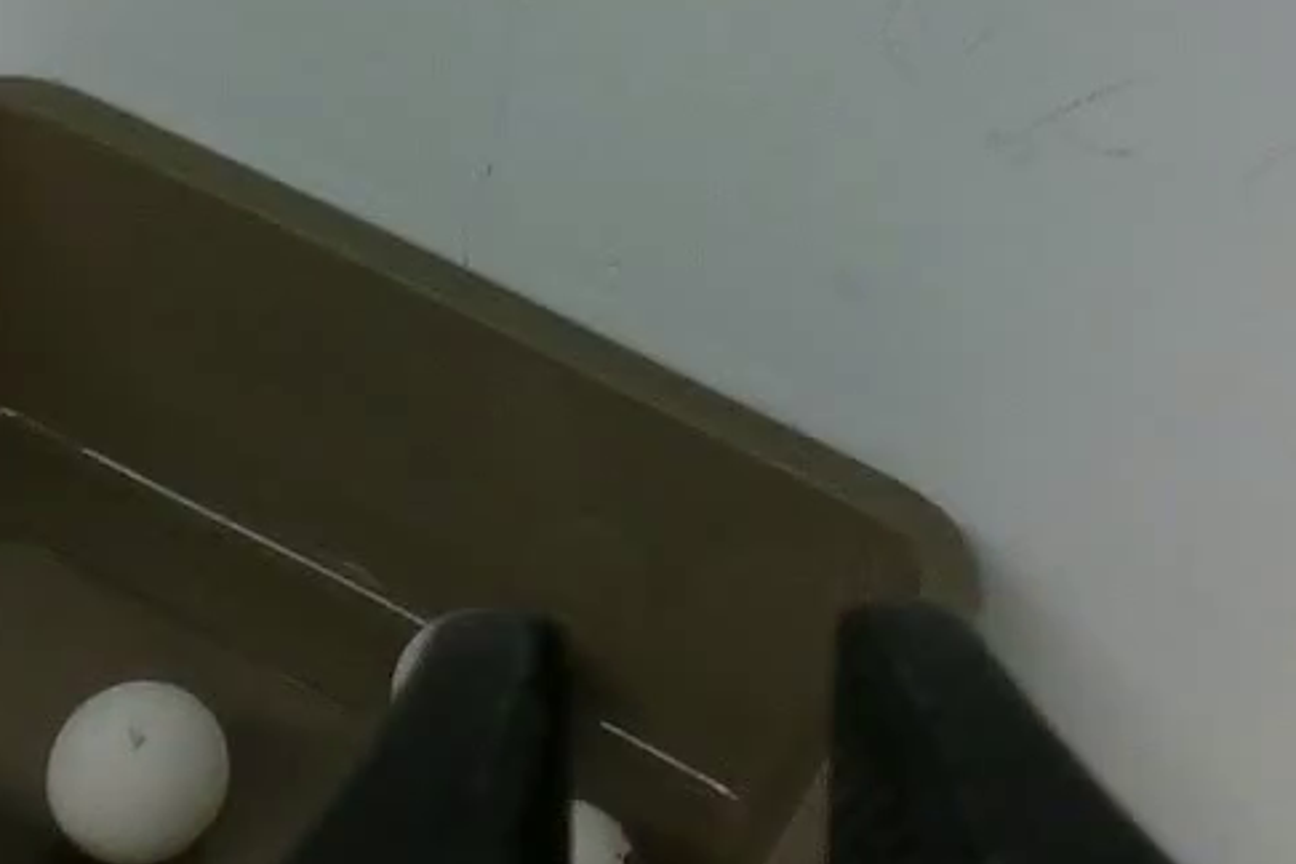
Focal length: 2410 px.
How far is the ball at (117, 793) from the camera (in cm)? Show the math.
Actual size ≈ 4.2 cm
Opposite edges: (70, 841), (204, 707)
Apparent size = √((204 - 70)² + (841 - 707)²) = 190 px
Distance = focal length · actual size / apparent size = 2410 · 4.2 / 190 = 53.3 cm
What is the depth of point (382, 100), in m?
0.609
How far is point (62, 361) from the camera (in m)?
0.660
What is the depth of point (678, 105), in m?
0.570
